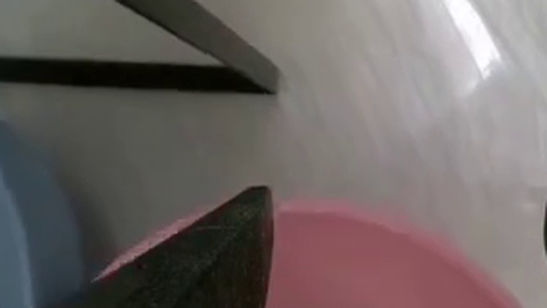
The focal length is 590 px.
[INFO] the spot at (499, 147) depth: 21.6 centimeters
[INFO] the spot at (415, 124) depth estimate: 22.3 centimeters
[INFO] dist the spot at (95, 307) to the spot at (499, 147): 18.3 centimeters
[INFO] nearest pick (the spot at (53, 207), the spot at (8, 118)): the spot at (53, 207)
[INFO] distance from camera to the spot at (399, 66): 22.4 centimeters
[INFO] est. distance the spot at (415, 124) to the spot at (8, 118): 16.9 centimeters
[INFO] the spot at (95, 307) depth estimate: 6.7 centimeters
